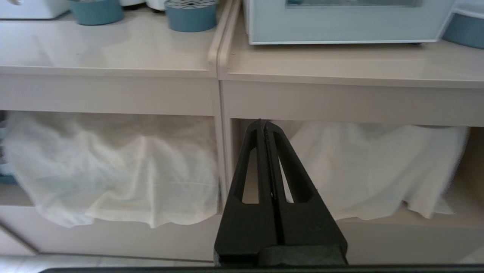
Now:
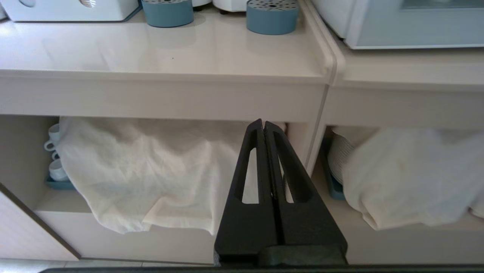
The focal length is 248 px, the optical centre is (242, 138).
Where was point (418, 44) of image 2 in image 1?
[315, 40]
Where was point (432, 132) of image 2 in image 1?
[355, 127]
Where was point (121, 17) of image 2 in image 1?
[51, 15]
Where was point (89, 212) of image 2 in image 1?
[32, 206]
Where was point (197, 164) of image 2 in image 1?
[135, 159]
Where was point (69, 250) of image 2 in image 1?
[22, 245]
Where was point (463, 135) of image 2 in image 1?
[384, 130]
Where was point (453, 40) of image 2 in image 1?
[349, 37]
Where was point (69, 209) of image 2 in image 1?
[15, 203]
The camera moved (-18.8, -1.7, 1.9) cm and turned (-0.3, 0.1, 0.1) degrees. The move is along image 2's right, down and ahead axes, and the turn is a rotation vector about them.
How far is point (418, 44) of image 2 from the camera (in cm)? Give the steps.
Match in image 1: (315, 40)
Lens distortion: small
With the camera's turn undone = (315, 40) rotated by (0.3, -0.1, -0.1) degrees = (315, 38)
Shift in x = 315 − 418 = -103 px
Pixels from centre = 315 − 242 = 73 px
Depth = (focal length × move right − pixels from centre × move ahead) ÷ shift = (248 × (-18.8) − 73 × 1.9) ÷ (-103) = (-4662.4 − 138.7) ÷ (-103) = -4801.1 ÷ (-103) = 46.6 cm
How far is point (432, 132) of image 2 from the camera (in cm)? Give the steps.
Match in image 1: (355, 127)
Lens distortion: small
With the camera's turn undone = (355, 127) rotated by (0.3, -0.1, -0.1) degrees = (354, 126)
Shift in x = 354 − 432 = -78 px
Pixels from centre = 354 − 242 = 112 px
Depth = (focal length × move right − pixels from centre × move ahead) ÷ shift = (248 × (-18.8) − 112 × 1.9) ÷ (-78) = (-4662.4 − 212.8) ÷ (-78) = -4875.2 ÷ (-78) = 62.5 cm
